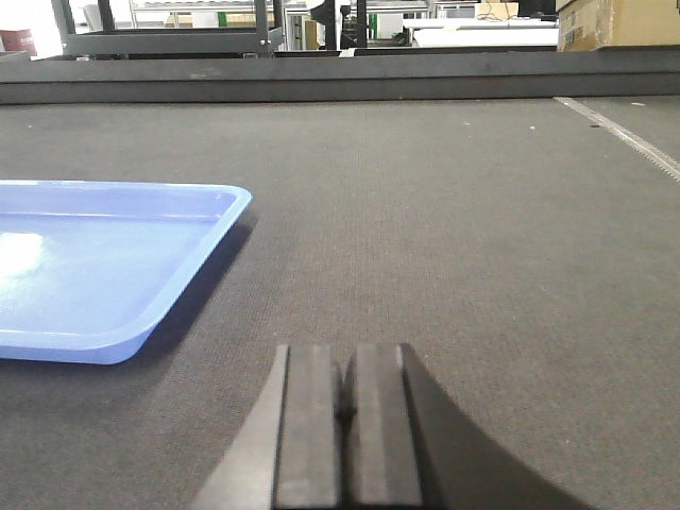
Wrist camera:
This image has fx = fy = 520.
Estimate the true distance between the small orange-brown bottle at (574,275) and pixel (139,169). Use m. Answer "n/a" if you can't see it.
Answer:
n/a
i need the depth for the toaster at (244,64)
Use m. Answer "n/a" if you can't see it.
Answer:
n/a
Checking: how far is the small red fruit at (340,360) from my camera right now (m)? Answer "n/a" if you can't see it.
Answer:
n/a
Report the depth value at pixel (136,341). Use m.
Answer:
0.308m
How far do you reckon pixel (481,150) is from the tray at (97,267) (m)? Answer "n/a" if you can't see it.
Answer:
0.491m
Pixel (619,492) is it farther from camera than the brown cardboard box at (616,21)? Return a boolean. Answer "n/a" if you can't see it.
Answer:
False
